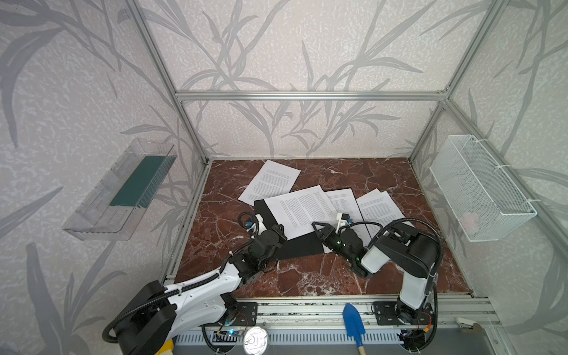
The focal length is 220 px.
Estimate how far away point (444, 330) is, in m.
0.727
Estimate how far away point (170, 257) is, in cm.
93.3
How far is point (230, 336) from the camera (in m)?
0.733
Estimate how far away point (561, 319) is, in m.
0.573
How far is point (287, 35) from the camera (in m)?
0.805
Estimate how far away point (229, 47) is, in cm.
83.3
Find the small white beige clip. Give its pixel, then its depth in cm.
(462, 323), 72.2 cm
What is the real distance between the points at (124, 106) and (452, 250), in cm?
138.8
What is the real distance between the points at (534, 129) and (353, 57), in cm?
62.3
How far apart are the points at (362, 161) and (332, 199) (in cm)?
34.0
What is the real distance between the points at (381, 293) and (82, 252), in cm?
93.7
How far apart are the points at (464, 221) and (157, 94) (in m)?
1.243
